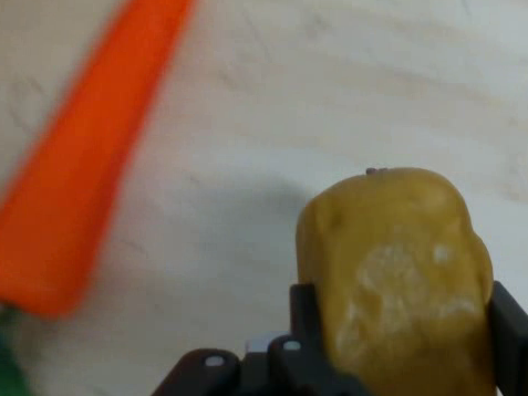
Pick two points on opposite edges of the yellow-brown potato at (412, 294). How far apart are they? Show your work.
Physical size ≈ 4.6 cm
Opposite edges: (318, 298), (491, 292)
Apparent size = √((491 − 318)² + (298 − 292)²) = 173 px
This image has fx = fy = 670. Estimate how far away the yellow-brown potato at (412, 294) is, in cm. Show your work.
Depth = focal length × physical size ÷ apparent size = 670 × 4.6 ÷ 173 = 17.8 cm
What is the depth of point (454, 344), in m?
0.166
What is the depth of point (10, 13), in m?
0.294
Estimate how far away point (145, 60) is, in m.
0.272
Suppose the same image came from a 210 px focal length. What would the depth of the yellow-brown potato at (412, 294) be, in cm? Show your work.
Depth = focal length × physical size ÷ apparent size = 210 × 4.6 ÷ 173 = 5.6 cm
